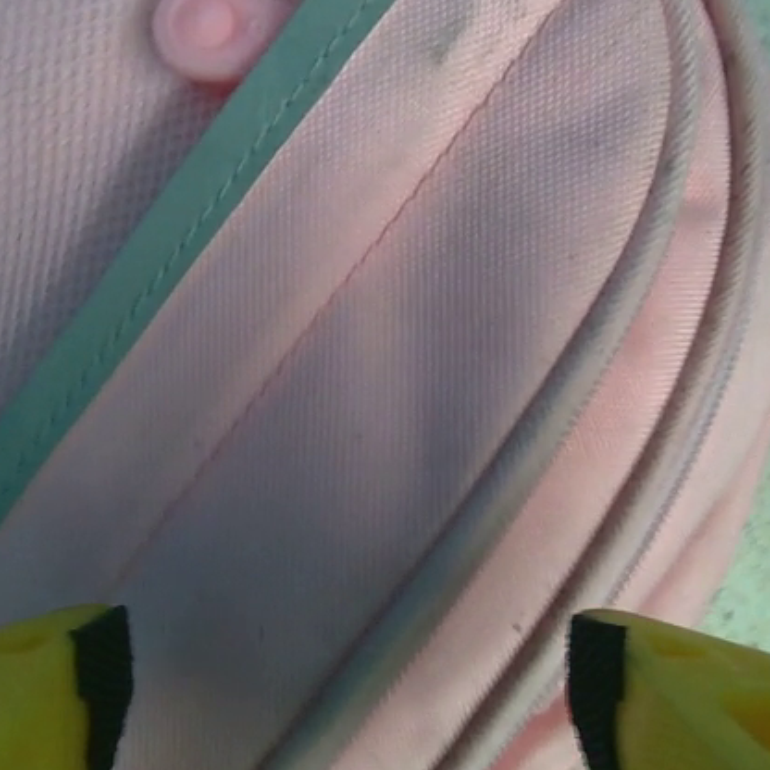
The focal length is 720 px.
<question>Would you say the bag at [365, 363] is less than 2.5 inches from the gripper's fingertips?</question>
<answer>Yes.</answer>
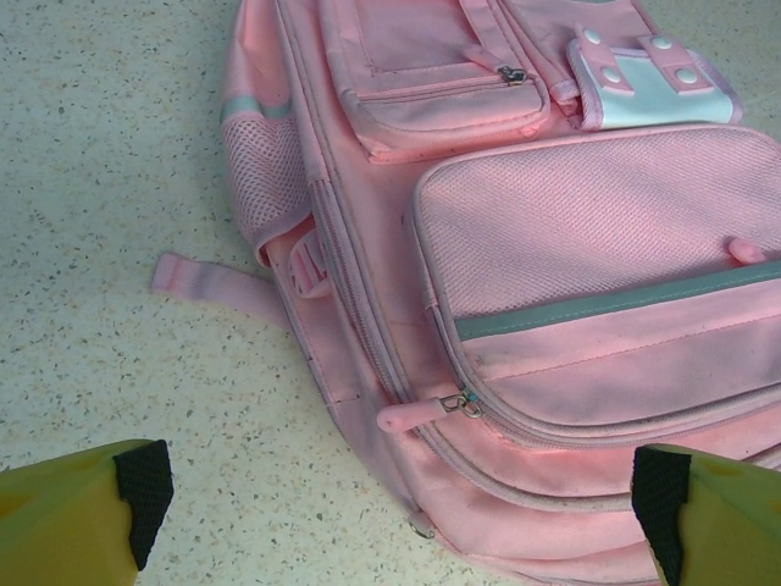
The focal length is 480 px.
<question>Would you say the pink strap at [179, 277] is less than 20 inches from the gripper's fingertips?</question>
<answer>Yes.</answer>
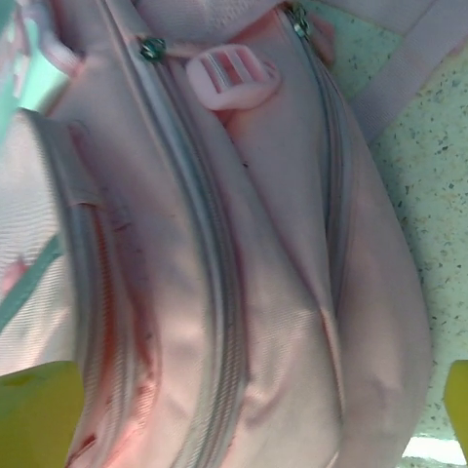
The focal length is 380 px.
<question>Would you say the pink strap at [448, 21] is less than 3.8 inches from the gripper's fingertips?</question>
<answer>No.</answer>
